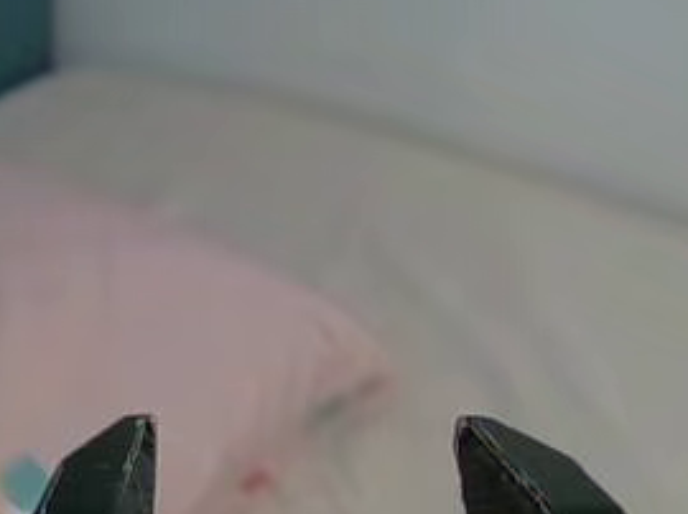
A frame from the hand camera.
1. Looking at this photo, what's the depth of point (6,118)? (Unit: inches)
34.2 inches.
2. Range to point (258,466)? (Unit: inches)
21.2 inches.
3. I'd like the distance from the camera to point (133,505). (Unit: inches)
3.7 inches.
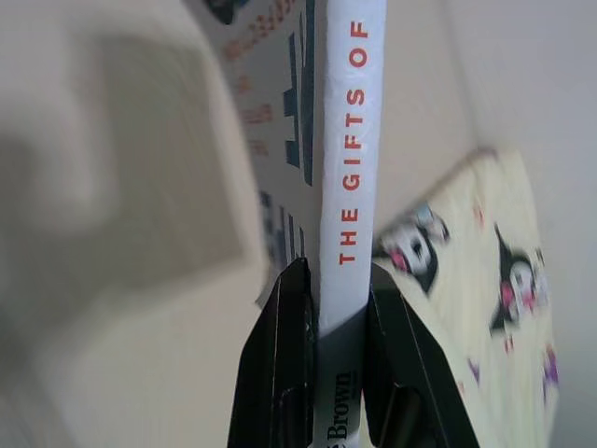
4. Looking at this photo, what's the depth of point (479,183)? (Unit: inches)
26.5 inches.
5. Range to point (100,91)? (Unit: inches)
11.6 inches.
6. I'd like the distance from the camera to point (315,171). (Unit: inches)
2.9 inches.
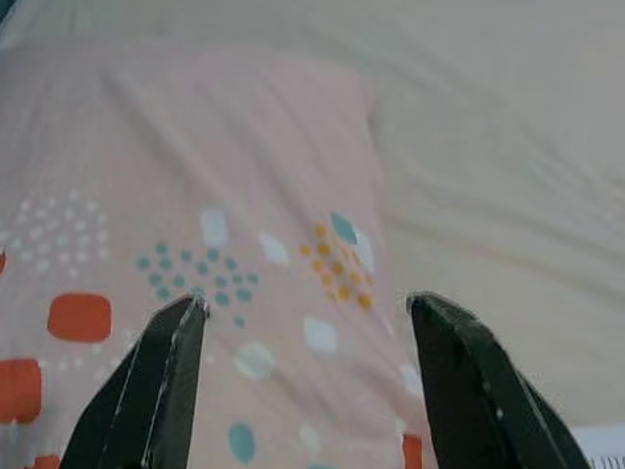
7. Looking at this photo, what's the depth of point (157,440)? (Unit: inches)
2.8 inches.
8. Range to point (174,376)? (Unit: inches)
3.3 inches.
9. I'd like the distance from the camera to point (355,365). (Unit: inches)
11.2 inches.
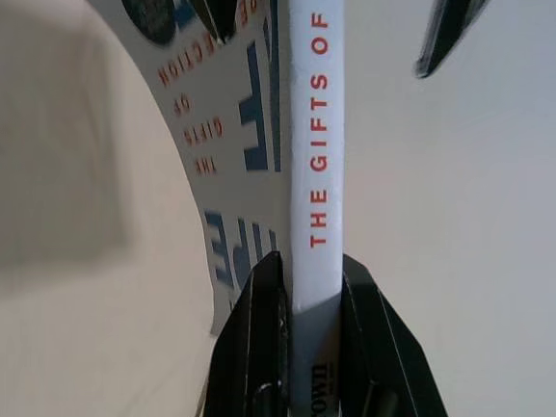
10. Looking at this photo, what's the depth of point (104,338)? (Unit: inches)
13.9 inches.
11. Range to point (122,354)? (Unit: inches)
14.5 inches.
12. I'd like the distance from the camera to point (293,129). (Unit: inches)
2.9 inches.
